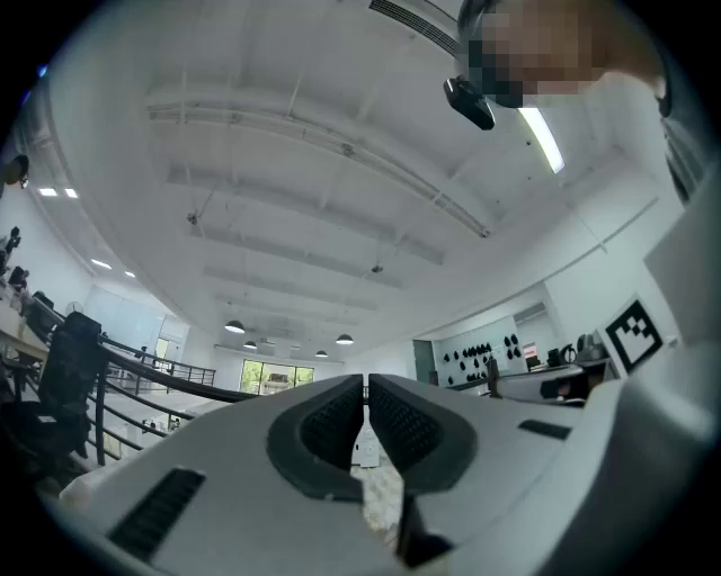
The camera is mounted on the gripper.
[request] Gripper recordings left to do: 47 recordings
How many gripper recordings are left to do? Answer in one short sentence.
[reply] There are 47 recordings left to do.
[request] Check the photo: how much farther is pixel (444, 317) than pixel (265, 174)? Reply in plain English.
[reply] The gap is 5.1 feet.
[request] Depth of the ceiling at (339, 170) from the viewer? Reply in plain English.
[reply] The camera is 6.9 feet from the ceiling at (339, 170).
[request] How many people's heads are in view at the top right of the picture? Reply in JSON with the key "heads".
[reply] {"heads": 1}
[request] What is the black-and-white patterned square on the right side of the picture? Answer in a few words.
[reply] A square fiducial marker.
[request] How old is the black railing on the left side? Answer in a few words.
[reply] Can't tell from the photo.
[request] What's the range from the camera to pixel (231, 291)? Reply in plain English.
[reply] Depth: 15.0 feet.
